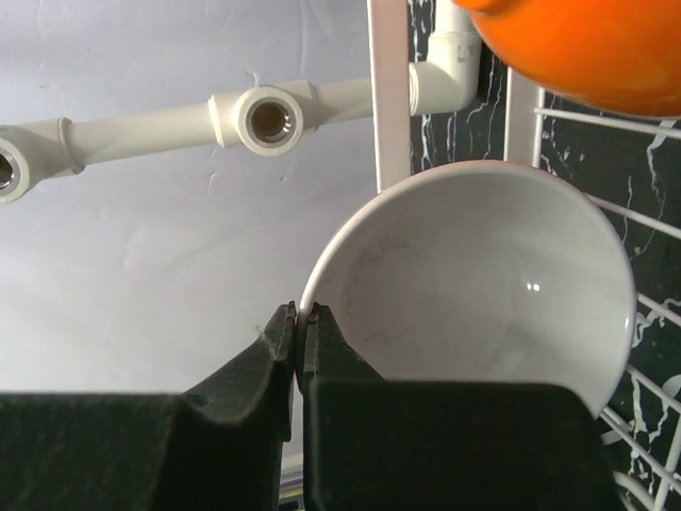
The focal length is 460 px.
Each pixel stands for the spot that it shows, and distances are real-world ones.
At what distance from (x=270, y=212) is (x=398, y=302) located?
41.0cm

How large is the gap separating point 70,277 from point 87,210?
3.60 inches

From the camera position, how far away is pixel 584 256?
0.495 feet

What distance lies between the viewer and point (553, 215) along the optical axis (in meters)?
0.147

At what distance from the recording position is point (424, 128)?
1.374 feet

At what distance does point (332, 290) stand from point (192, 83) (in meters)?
0.411

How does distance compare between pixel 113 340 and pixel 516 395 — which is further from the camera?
pixel 113 340

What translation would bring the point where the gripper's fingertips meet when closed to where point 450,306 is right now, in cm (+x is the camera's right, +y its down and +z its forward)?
(5.4, 0.0, 2.7)

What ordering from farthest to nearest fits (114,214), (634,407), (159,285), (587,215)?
(159,285) > (114,214) > (634,407) > (587,215)

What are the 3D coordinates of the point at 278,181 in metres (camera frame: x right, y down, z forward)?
(-0.074, -0.087, 0.546)

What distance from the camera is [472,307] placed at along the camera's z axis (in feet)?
0.575

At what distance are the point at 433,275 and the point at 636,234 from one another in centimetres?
10.2

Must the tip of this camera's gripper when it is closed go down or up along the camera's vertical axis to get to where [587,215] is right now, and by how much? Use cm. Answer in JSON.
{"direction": "up", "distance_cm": 3.1}

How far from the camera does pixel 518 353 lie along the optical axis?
0.572ft

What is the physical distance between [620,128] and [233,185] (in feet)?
1.373

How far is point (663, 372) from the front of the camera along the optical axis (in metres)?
0.200

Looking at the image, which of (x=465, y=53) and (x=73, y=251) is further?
(x=73, y=251)

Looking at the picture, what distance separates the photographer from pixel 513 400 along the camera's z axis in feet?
0.110

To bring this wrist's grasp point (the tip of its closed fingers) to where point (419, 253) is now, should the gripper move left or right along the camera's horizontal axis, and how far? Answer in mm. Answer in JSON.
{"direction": "right", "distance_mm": 40}

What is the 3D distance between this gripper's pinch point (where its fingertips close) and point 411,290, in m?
0.045

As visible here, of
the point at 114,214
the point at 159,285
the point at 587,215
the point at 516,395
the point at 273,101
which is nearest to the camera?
the point at 516,395

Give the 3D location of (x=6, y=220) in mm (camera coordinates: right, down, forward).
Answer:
(-374, -39, 502)

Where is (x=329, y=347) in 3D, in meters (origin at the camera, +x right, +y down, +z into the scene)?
(-0.003, 0.020, 0.102)

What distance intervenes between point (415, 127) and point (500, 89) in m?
0.154

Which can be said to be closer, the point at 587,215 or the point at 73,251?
the point at 587,215

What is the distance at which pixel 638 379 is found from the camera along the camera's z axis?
0.698 ft

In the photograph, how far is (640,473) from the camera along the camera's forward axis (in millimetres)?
223
